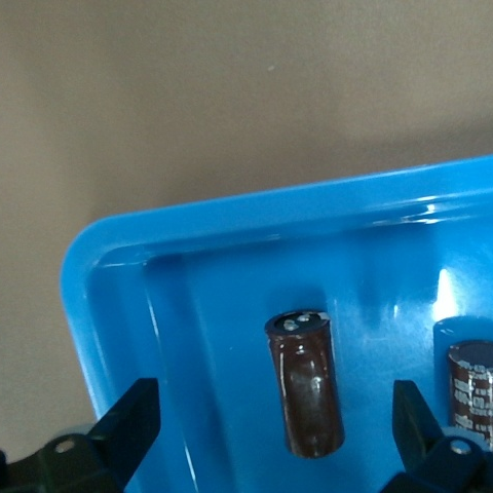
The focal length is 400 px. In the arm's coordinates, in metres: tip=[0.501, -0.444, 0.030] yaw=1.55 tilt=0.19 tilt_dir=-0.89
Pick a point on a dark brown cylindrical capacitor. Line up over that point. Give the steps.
Dark brown cylindrical capacitor: pixel (299, 334)
Going straight down, the gripper lands at: (279, 392)
Gap right in the picture ~ 0.009 m
Gap up in the picture ~ 0.027 m
Picture right, in the arm's axes = (cos(yaw), sin(yaw)) = (cos(1.55), sin(1.55)) = (0.021, 1.000)
Picture up, in the arm's axes = (-sin(yaw), cos(yaw)) = (-1.000, 0.021)
Move = gap right * picture right + gap up * picture up = 0.009 * (0.021, 1.000) + 0.027 * (-1.000, 0.021) = (-0.027, 0.010) m
New position = tip + move = (0.501, -0.444) + (-0.027, 0.010) = (0.474, -0.434) m
Length of the move = sqrt((-0.027)**2 + 0.010**2) = 0.029 m
Already lined up (within 0.02 m)? 0.029 >= 0.02, so no
